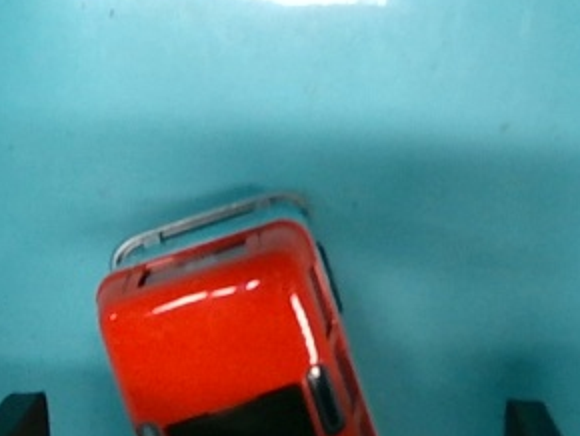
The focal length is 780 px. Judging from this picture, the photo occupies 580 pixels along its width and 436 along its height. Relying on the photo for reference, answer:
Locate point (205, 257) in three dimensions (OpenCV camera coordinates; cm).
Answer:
(-1.7, 0.8, 15.9)

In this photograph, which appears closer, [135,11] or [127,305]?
[127,305]

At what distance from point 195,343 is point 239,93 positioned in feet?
0.26

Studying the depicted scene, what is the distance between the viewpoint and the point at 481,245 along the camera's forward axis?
213 millimetres

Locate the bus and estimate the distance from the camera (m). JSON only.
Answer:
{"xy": [241, 357], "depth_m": 0.153}

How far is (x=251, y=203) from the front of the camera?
21.0cm

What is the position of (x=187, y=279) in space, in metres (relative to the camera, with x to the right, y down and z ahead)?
(-0.020, 0.011, 0.153)

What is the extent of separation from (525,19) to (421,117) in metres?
0.04

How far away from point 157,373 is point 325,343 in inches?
1.29

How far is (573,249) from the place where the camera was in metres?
0.21

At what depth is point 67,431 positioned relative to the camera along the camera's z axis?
220 mm

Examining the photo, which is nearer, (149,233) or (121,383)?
(121,383)

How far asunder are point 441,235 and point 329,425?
7.5cm

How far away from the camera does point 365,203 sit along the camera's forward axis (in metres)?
0.21

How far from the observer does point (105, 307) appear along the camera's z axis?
15.6 centimetres

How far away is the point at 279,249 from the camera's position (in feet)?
0.50

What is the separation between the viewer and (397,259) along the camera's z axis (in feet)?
0.70
